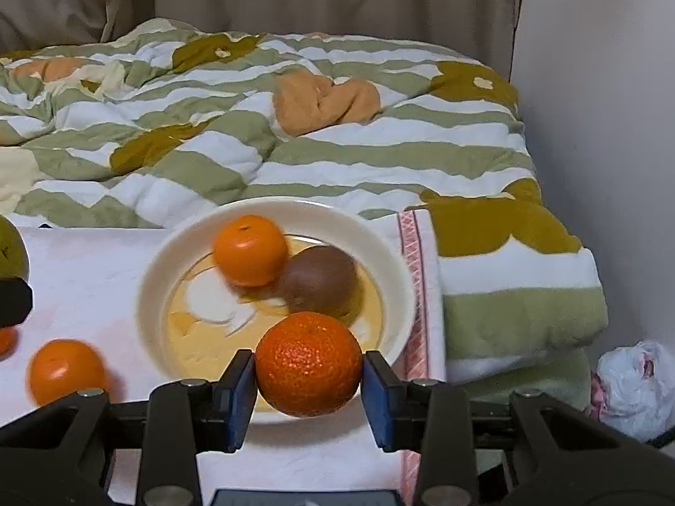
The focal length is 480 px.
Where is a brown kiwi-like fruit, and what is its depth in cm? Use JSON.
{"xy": [318, 278], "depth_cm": 32.4}
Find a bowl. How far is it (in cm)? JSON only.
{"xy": [300, 218], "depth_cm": 39.8}
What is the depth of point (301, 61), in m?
1.043
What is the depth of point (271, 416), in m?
0.262
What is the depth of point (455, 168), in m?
0.773
